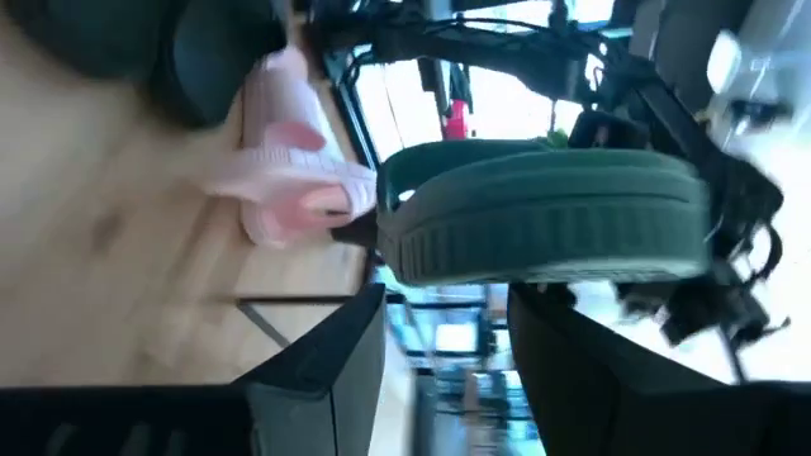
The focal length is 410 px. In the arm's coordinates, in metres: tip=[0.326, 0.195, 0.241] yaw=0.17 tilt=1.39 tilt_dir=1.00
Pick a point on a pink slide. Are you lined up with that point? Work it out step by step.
Pink slide: at (306, 190)
Where the gripper would land if lowered straight down: left of the picture
Gap right in the picture ≈ 0.223 m
Gap up in the picture ≈ 0.193 m
Picture right, in the arm's axes = (cos(yaw), sin(yaw)) = (cos(0.17), sin(0.17)) = (0.986, 0.169)
Picture up, in the arm's axes = (-sin(yaw), cos(yaw)) = (-0.169, 0.986)
Move = gap right * picture right + gap up * picture up = 0.223 * (0.986, 0.169) + 0.193 * (-0.169, 0.986) = (0.187, 0.228) m
New position = tip + move = (0.326, 0.195) + (0.187, 0.228) = (0.513, 0.423) m
Distance to move = sqrt(0.187^2 + 0.228^2) = 0.295 m
Lined up (within 0.02 m)? 0.295 >= 0.02, so no
